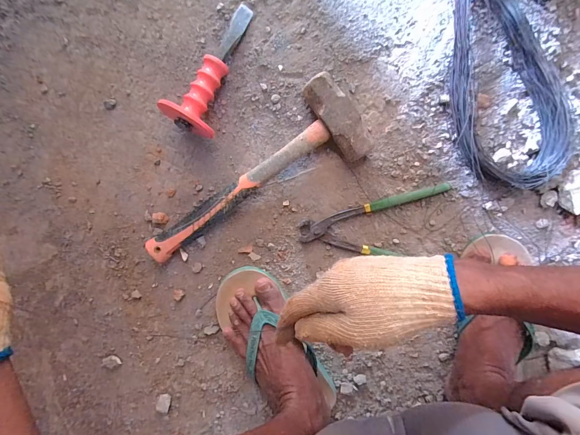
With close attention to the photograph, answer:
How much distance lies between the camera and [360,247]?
46.8 cm

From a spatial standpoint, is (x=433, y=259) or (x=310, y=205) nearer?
(x=433, y=259)

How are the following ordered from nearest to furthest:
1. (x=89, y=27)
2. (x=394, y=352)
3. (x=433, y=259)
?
(x=433, y=259) < (x=89, y=27) < (x=394, y=352)

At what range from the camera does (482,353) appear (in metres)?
0.429

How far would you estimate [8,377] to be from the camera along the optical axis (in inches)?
10.29

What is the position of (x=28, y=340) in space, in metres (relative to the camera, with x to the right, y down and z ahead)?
(-0.408, 0.192, 0.496)

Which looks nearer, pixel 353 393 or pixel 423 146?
pixel 423 146

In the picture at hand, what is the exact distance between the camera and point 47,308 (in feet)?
1.612

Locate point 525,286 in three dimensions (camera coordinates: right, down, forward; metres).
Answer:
(0.175, 0.051, 0.236)

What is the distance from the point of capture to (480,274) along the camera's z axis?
9.70 inches

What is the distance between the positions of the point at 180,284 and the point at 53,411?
0.992 ft

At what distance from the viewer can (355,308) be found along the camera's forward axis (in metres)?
0.267

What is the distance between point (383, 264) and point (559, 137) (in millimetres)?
339

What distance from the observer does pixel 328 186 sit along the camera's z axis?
1.528ft

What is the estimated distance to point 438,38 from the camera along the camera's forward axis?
0.423m

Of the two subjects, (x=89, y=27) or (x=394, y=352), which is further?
(x=394, y=352)

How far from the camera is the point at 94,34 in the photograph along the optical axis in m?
0.431

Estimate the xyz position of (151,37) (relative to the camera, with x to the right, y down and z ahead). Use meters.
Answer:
(-0.188, -0.244, 0.432)

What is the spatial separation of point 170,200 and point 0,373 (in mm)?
265

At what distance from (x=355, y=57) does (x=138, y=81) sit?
30.0 centimetres

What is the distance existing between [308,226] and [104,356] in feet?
1.230

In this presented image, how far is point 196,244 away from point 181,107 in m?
0.194

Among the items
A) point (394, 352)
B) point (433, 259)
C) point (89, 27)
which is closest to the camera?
point (433, 259)
